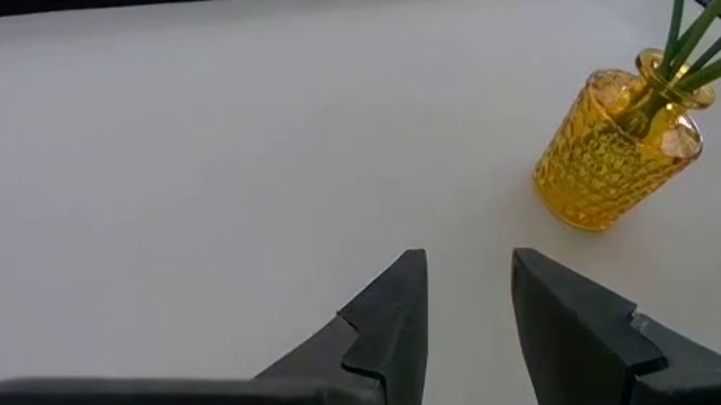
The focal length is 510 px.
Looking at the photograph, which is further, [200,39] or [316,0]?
[316,0]

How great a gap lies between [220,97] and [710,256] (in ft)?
1.079

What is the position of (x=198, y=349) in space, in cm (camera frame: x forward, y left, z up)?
(19.8, 6.0, -5.5)

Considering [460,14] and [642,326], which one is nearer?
[642,326]

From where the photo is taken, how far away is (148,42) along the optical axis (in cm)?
29.6

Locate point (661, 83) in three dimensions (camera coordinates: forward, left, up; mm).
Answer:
(232, -149, 59)

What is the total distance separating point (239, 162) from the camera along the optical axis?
26.0 cm

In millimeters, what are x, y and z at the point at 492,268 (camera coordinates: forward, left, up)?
(261, -70, -35)

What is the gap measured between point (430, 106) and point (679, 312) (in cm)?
19.9

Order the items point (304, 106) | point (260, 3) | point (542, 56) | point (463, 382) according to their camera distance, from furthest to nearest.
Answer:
point (542, 56)
point (260, 3)
point (304, 106)
point (463, 382)

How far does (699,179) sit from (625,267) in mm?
149

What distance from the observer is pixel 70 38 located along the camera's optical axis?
0.281 meters

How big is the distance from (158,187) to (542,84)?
0.982 ft

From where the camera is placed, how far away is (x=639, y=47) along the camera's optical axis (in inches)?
19.71

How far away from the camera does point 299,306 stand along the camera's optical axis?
8.67 inches

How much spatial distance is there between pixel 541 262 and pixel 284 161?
0.631 feet

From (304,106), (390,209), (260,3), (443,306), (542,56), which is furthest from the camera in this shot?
(542,56)

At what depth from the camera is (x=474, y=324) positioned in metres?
0.236

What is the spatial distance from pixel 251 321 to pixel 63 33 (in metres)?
0.191

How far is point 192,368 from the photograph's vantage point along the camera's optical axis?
19.3 centimetres

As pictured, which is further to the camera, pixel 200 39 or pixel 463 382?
pixel 200 39

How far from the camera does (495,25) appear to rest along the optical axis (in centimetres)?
43.6

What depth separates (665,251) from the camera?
30.7 cm
